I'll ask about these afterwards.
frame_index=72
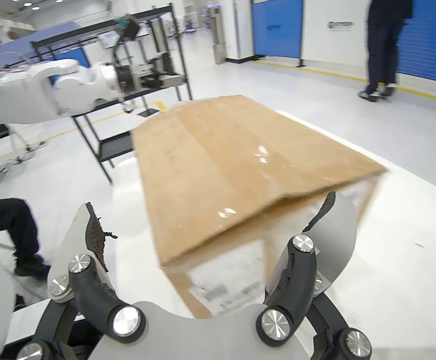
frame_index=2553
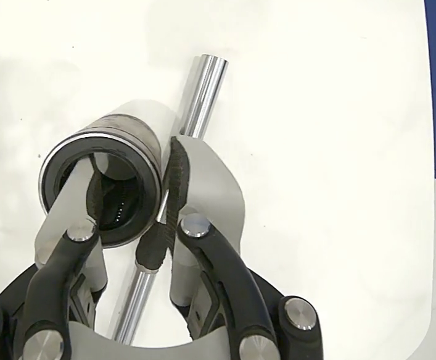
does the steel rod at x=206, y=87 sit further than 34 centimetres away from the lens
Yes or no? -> No.
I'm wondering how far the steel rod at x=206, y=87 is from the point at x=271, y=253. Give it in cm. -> 12.3
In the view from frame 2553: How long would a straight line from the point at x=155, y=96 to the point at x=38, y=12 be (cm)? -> 8.3
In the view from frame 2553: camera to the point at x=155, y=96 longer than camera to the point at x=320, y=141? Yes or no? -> No.
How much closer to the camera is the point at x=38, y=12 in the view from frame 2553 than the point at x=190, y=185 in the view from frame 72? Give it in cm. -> 7.8
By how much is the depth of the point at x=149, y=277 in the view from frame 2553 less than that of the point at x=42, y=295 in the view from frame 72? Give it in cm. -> 83.3
